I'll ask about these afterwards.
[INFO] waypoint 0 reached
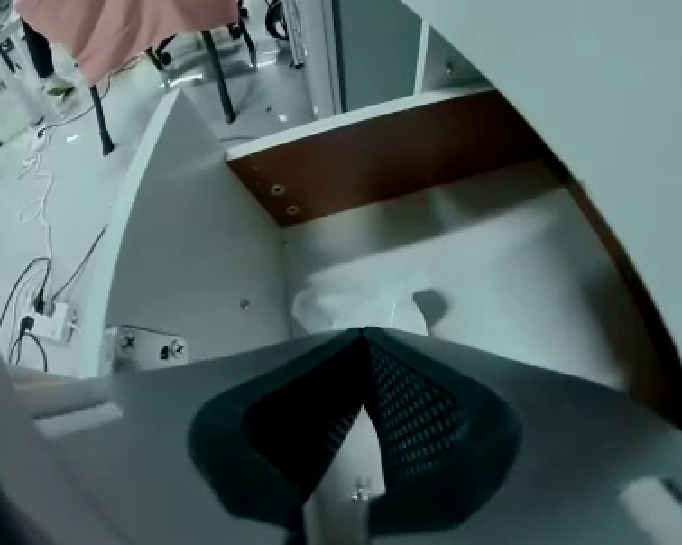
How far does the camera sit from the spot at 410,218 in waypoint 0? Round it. I'd estimate 22 cm.
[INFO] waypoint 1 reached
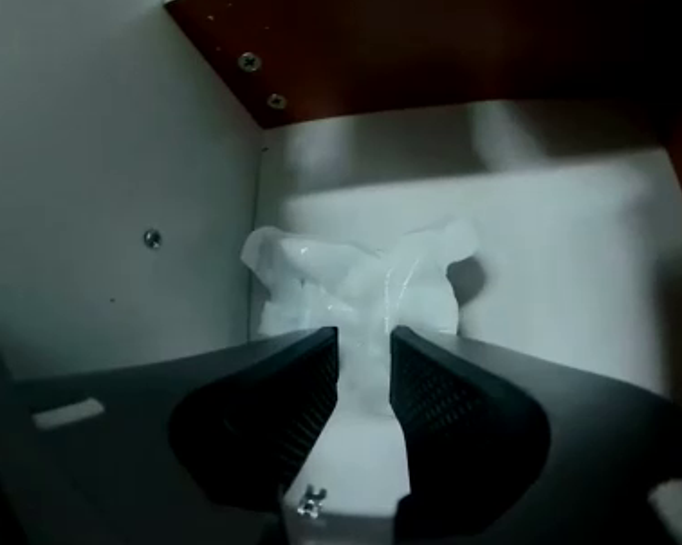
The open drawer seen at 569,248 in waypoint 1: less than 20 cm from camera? yes
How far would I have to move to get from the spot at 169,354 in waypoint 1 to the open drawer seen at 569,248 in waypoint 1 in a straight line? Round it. That's roughly 19 cm.
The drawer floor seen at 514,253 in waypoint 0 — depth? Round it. Estimated at 19 cm.
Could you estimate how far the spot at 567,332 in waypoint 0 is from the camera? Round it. 16 cm from the camera.
